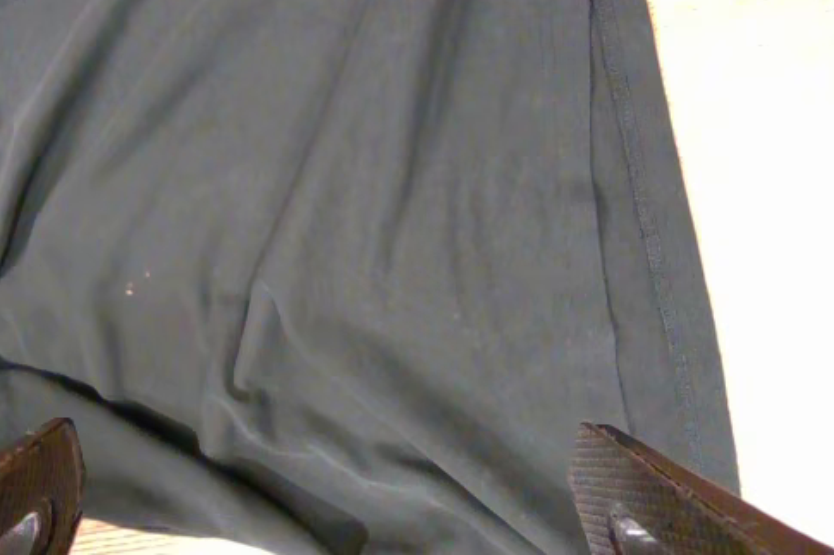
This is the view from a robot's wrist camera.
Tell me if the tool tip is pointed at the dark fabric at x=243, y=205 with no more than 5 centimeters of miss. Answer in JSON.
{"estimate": false}
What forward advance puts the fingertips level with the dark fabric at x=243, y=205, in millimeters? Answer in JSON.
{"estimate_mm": 216}
